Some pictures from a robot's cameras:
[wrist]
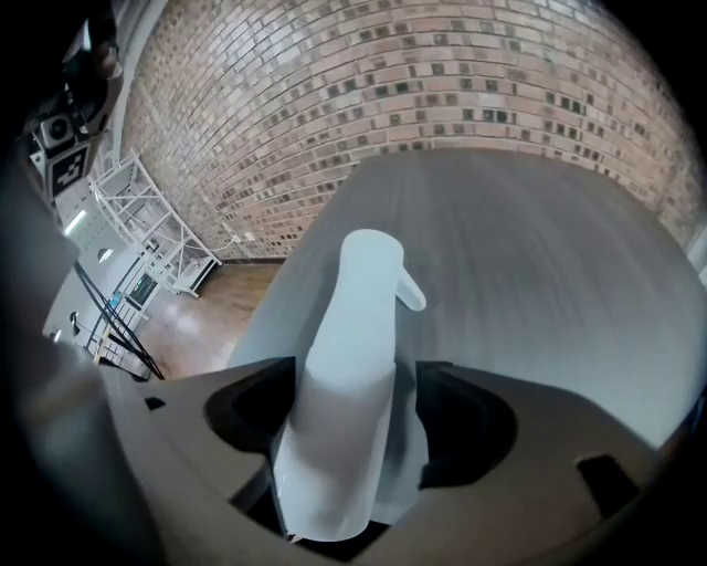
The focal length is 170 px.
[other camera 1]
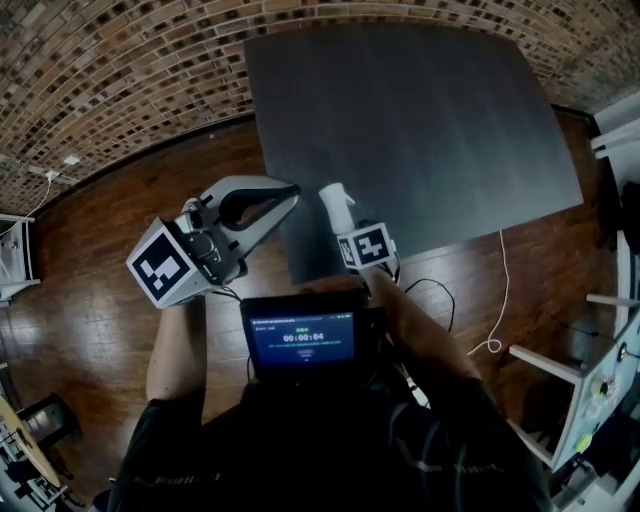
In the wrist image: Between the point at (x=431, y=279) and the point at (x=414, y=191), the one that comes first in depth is the point at (x=431, y=279).
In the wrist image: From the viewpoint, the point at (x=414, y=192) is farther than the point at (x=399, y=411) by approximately 0.183 meters.
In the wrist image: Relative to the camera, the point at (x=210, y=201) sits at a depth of 1.152 meters.
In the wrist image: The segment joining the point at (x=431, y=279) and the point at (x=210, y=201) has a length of 1.838 meters.
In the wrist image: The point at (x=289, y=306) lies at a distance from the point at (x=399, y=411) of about 0.146 meters.
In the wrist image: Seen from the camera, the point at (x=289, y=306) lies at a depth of 0.179 meters.
